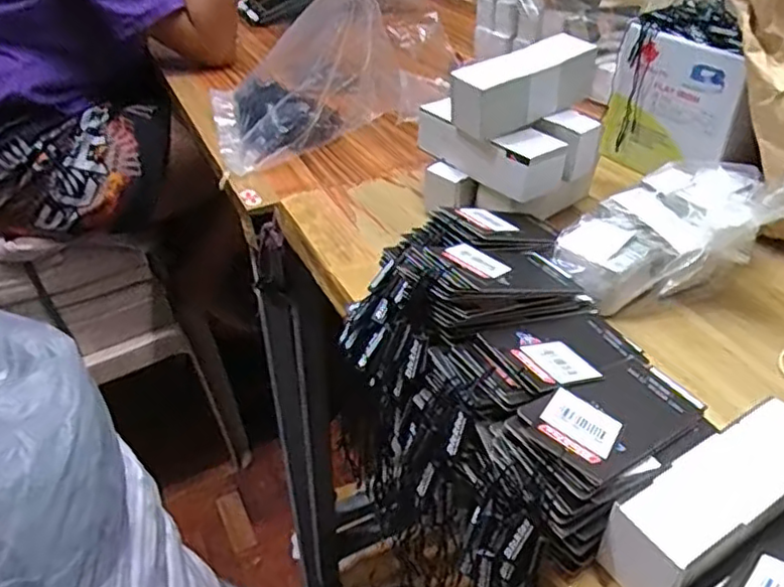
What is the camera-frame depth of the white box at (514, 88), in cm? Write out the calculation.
Opposite edges: (451, 112), (595, 63)
Real span across the line of sight ≈ 12.0 cm
Span in pixels = √((595 - 451)² + (112 - 63)²) = 152 px
Focal length ≈ 660 px
Distance = focal length · real span / span in pixels = 660 · 12.0 / 152 = 52.1 cm
